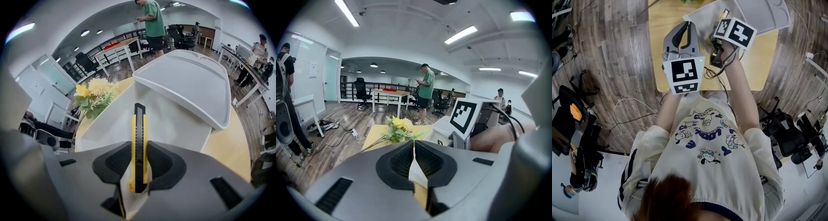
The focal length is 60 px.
Looking through the camera, point <136, 61> is about 1.85 metres away.
Looking through the camera, point <136, 57> is about 2.07 metres away.
Looking through the camera, point <111, 61> is about 2.34 metres away.
